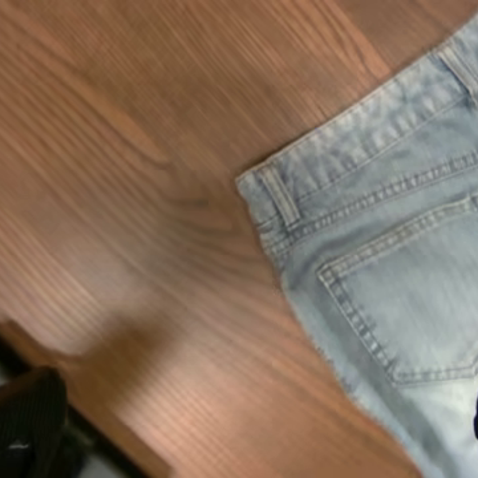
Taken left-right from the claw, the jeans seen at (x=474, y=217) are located 150 millimetres right.
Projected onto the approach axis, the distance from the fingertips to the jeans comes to 227 millimetres.
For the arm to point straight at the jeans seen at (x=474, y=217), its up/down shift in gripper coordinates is 53 millimetres down.
